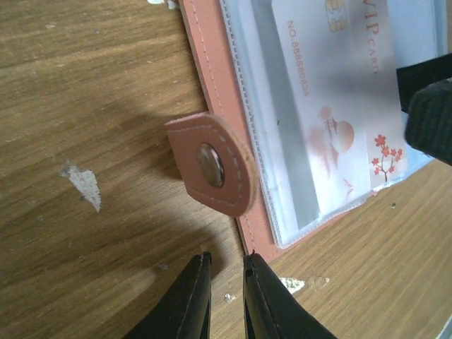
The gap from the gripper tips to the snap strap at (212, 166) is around 0.047 m.
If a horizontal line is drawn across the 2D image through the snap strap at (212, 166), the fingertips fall below it.
